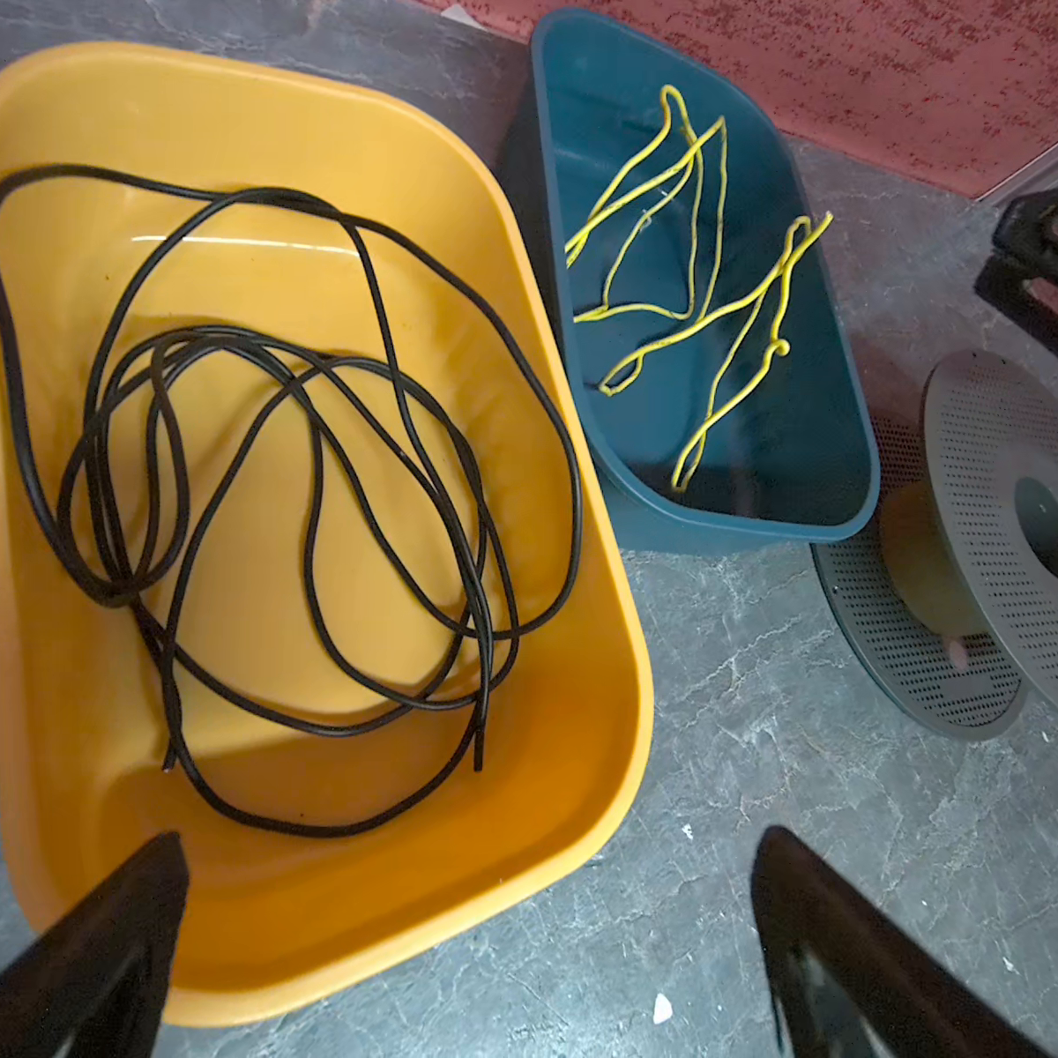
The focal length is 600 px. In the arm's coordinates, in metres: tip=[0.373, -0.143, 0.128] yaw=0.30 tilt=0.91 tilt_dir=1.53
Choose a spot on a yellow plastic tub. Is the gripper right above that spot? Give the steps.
Yellow plastic tub: at (270, 914)
Spot straight below the gripper: (323, 824)
Offset right in the image ~ -0.018 m
Offset up in the image ~ -0.017 m
Image right, in the arm's axes = (cos(yaw), sin(yaw)) = (cos(0.30), sin(0.30)) = (0.955, 0.296)
Image up, in the arm's axes = (-sin(yaw), cos(yaw)) = (-0.296, 0.955)
Move = offset right * image right + offset up * image up = -0.018 * (0.955, 0.296) + (-0.017) * (-0.296, 0.955) = (-0.012, -0.022) m
Target = tip + move = (0.373, -0.143) + (-0.012, -0.022) = (0.361, -0.165) m
Length of the move = sqrt((-0.012)**2 + (-0.022)**2) = 0.025 m
Lined up (within 0.02 m)? 0.025 >= 0.02, so no
